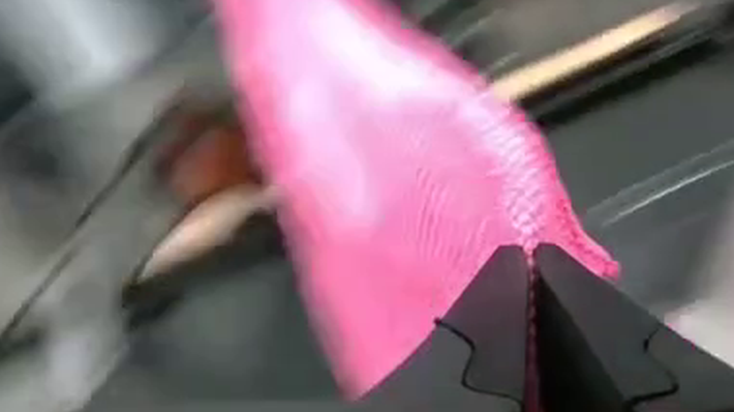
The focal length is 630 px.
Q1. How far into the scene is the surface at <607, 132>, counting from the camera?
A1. About 608 mm.

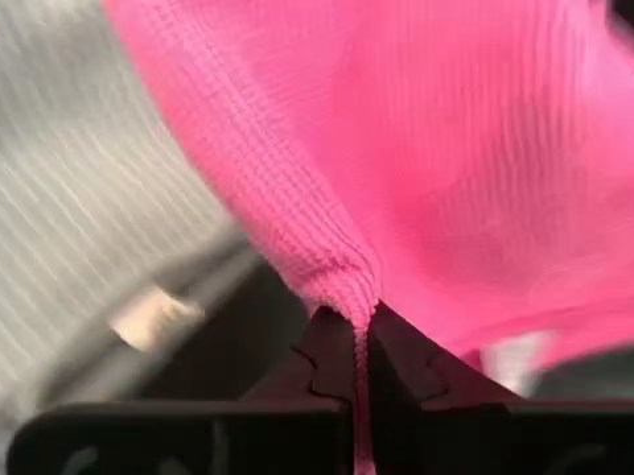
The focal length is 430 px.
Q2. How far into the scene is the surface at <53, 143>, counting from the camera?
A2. About 186 mm.

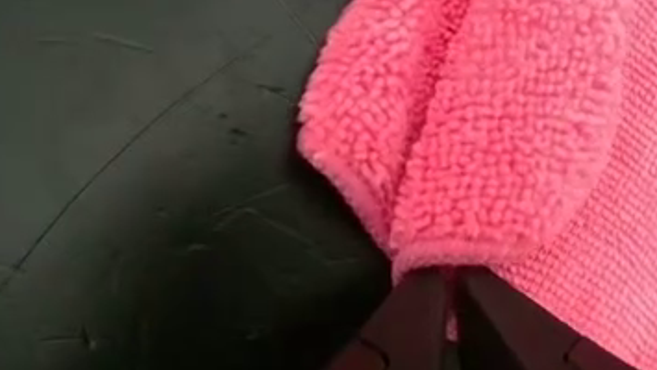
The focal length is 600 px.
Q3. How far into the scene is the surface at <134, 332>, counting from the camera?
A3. About 106 mm.

